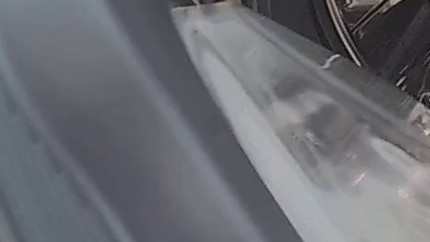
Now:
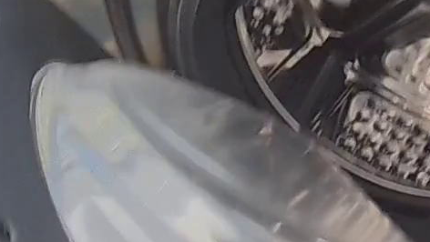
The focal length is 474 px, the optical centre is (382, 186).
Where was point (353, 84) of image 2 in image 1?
out of view
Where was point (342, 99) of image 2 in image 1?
out of view
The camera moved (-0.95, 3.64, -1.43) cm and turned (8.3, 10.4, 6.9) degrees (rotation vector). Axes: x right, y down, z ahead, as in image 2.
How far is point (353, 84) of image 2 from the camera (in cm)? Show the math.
In image 1: out of view, so can't triangulate
Estimated depth ≈ 69.7 cm
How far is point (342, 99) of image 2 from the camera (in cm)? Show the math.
In image 1: out of view, so can't triangulate
Estimated depth ≈ 67.5 cm
